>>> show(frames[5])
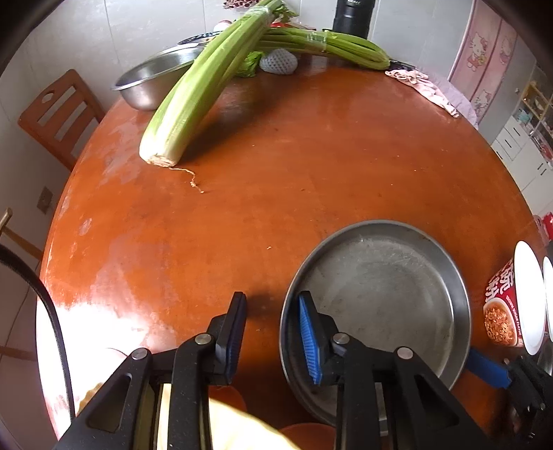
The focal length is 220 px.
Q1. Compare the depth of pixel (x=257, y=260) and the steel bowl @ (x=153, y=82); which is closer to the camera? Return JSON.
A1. {"value": "pixel (x=257, y=260)"}

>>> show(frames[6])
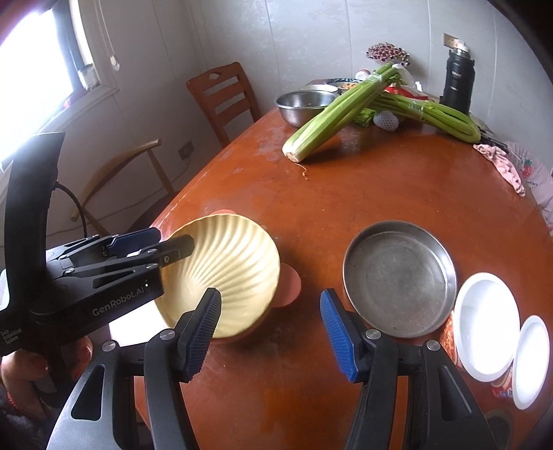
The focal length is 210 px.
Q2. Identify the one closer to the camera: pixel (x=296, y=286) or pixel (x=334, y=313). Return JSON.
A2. {"value": "pixel (x=334, y=313)"}

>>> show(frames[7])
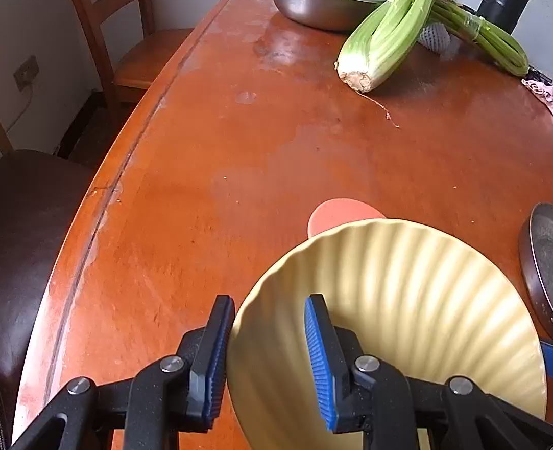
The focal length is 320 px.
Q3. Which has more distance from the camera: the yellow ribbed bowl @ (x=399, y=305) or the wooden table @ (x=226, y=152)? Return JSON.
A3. {"value": "wooden table"}

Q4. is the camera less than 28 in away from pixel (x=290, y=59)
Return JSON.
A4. {"value": true}

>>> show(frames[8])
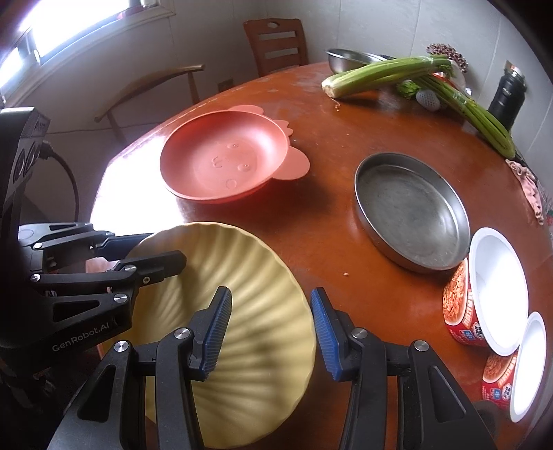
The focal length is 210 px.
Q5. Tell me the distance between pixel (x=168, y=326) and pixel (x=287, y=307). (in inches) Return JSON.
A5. {"value_in": 3.5}

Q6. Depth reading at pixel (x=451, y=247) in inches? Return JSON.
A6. {"value_in": 6.3}

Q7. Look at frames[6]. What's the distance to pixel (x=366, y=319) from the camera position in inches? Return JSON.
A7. {"value_in": 7.3}

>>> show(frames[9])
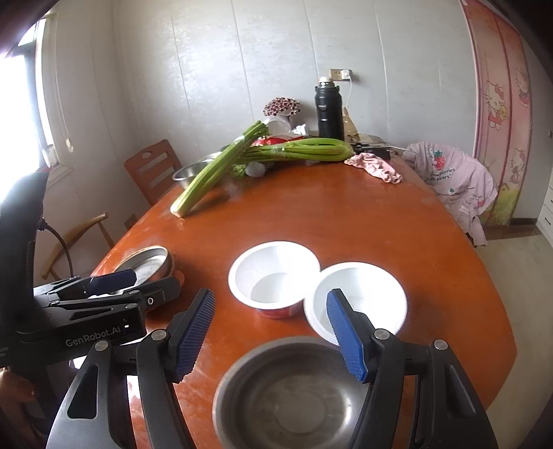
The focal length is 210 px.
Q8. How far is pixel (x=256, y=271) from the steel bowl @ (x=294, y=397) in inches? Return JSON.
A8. {"value_in": 7.0}

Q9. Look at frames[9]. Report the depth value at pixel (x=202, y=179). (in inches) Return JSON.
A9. {"value_in": 20.6}

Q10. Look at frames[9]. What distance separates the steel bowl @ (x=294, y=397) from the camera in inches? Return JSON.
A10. {"value_in": 6.8}

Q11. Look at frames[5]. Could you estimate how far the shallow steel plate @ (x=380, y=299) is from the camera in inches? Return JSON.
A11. {"value_in": 4.9}

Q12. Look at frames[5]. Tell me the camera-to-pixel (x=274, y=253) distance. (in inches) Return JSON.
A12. {"value_in": 5.7}

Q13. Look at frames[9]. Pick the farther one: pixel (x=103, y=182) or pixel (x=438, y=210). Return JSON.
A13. {"value": "pixel (x=103, y=182)"}

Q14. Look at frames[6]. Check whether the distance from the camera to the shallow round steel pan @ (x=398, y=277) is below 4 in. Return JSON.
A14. {"value": false}

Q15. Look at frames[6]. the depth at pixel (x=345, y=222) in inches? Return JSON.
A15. {"value_in": 10.6}

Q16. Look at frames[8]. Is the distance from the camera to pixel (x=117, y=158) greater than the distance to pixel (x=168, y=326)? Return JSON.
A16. {"value": true}

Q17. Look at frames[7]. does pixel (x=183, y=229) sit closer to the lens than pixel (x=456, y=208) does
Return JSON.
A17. {"value": true}

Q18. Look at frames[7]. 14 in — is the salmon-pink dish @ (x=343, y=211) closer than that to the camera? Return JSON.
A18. {"value": true}

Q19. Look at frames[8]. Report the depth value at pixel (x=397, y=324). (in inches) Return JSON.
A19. {"value_in": 5.3}

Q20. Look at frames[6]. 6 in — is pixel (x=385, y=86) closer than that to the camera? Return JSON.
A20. {"value": false}

